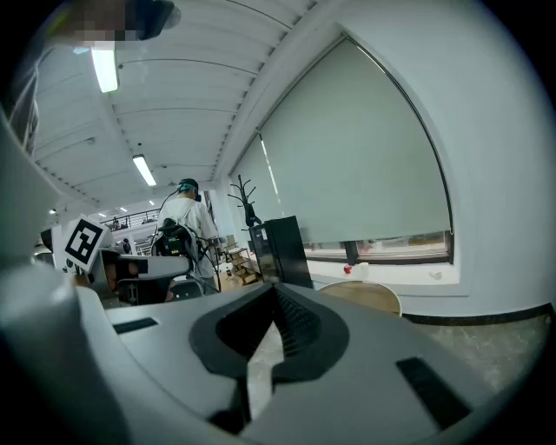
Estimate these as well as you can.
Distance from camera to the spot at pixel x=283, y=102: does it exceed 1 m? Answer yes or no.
yes

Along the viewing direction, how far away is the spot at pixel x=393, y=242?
approximately 1.04 m

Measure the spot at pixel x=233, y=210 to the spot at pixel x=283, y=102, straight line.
approximately 2.79 m

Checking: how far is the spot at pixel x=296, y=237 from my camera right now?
approximately 1.39 m

